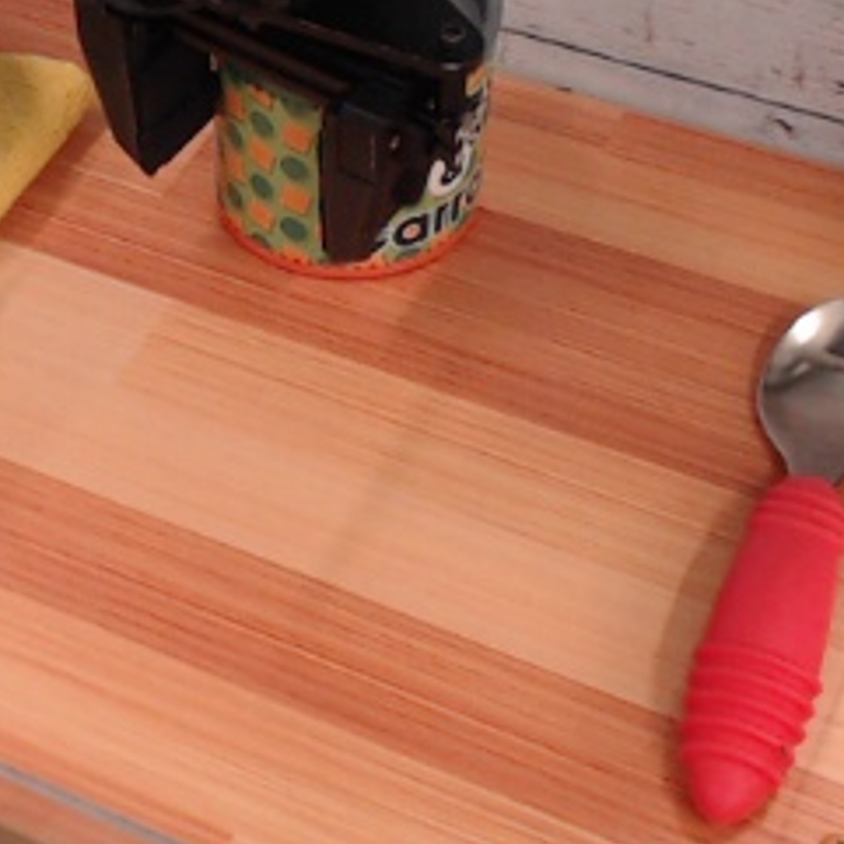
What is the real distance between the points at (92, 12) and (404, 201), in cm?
7.9
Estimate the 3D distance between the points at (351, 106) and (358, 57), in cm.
1.7
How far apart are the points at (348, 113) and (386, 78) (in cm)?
1.0
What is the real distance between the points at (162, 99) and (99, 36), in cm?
2.6
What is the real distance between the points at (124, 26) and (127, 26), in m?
0.001
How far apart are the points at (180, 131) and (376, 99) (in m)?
0.077
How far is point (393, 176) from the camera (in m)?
0.427
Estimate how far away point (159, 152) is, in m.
0.482
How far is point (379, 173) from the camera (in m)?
0.425
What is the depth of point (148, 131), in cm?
47.3
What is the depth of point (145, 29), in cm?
44.8
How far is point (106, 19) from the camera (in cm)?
44.6
